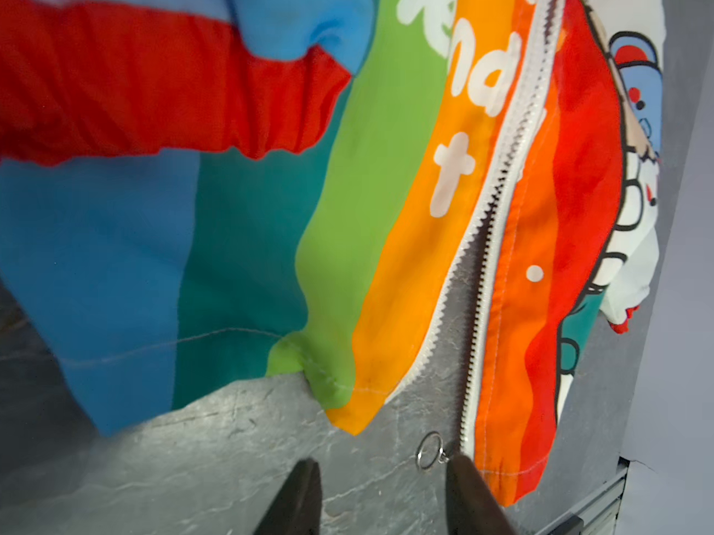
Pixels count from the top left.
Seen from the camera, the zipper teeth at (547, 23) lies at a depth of 0.165 m.
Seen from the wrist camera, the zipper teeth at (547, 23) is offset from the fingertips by 0.078 m to the right.
